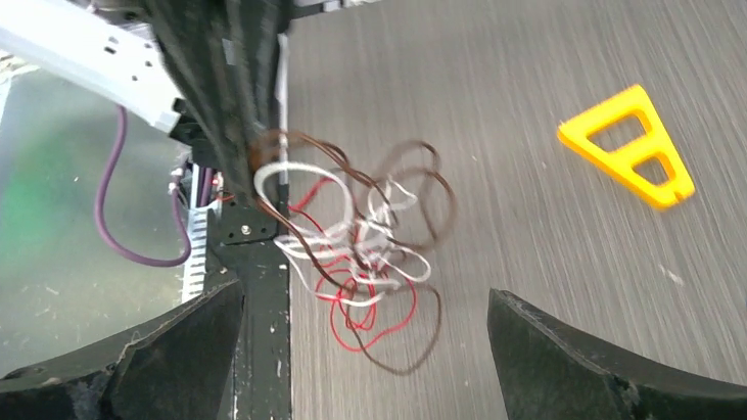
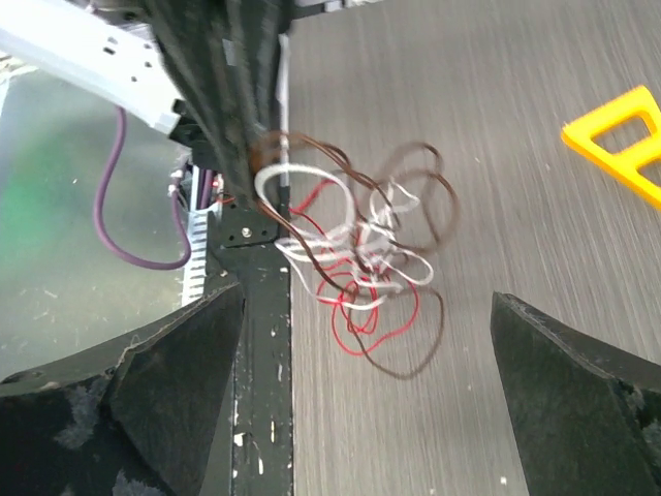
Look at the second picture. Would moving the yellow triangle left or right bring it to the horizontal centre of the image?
left
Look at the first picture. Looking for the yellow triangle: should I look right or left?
right
